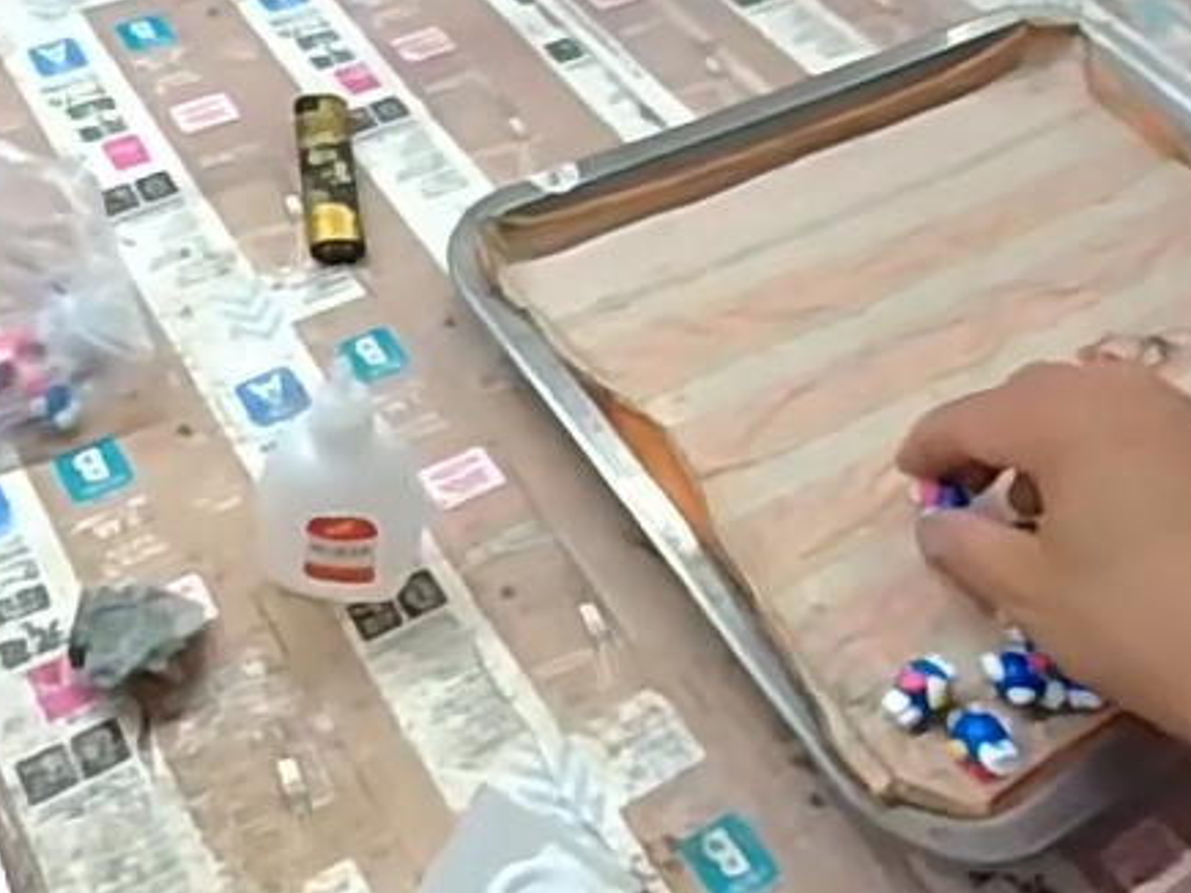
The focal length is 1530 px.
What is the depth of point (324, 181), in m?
0.55
